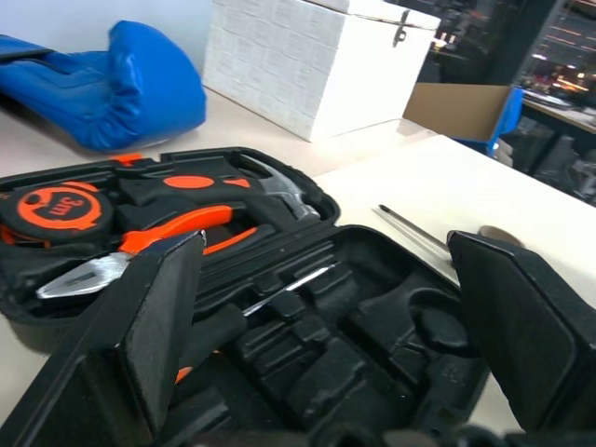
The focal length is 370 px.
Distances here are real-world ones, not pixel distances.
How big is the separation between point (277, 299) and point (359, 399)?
6.9 centimetres

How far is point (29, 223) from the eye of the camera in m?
0.201

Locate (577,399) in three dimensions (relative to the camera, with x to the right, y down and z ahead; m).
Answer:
(0.047, 0.029, 0.060)

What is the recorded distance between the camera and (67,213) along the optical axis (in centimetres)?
21.4

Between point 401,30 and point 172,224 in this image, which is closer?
point 172,224

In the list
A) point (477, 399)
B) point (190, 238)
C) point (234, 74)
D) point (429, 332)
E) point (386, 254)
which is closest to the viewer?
point (190, 238)

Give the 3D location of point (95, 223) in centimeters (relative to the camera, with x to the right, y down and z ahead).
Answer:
(-12.0, 0.0, 21.5)

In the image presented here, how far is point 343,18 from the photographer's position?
430mm

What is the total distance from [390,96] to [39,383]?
69.0 cm

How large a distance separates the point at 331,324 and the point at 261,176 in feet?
0.555

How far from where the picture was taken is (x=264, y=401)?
0.176 meters

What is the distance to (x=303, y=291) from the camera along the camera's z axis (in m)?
0.234

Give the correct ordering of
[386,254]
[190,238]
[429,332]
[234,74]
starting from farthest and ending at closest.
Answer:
[234,74] → [386,254] → [429,332] → [190,238]

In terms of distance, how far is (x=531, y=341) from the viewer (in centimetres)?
6.8

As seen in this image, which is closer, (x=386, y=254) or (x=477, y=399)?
(x=477, y=399)

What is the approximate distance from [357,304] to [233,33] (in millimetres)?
444

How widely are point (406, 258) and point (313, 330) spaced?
117 millimetres

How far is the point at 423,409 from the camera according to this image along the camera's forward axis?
182 mm

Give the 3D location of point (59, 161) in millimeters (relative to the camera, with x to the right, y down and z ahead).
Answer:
(-200, -52, 303)

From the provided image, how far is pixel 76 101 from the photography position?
1.001 ft

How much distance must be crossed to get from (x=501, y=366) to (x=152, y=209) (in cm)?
22.2

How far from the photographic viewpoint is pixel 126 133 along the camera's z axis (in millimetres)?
305

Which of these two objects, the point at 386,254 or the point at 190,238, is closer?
the point at 190,238
